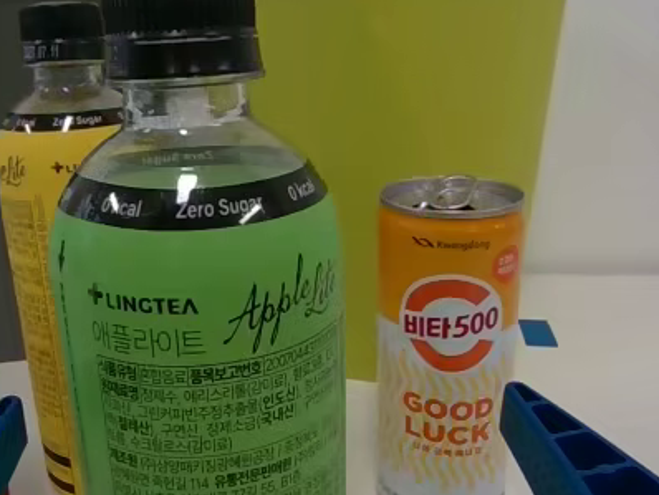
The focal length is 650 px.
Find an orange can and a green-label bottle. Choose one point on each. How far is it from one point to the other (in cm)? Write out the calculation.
Orange can: at (449, 272), depth ≈ 22.0 cm
Green-label bottle: at (199, 293), depth ≈ 11.3 cm
Difference across the image ≈ 7.4 cm
Depth difference = 22.0 − 11.3 = 10.7 cm
Total distance = √(difference across the image² + depth difference²) = √(7.4² + 10.7²) = 13.0 cm
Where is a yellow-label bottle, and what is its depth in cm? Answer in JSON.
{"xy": [33, 158], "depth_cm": 23.4}
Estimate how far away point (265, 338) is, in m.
0.118
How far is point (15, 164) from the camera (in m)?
0.237
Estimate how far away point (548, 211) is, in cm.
49.6
